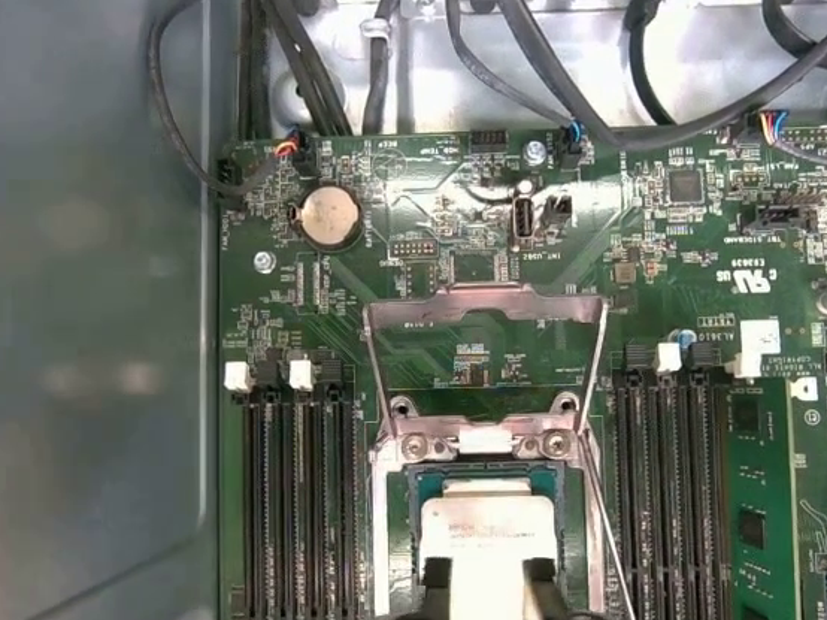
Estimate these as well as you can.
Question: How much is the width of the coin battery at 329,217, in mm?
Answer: 22

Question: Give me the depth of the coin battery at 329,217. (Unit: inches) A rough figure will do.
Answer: 8

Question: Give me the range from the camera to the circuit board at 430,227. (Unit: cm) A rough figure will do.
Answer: 20

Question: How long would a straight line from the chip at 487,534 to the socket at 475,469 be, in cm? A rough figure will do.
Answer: 2

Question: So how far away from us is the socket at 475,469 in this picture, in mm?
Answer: 194

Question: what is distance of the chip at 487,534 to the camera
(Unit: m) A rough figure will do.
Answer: 0.19

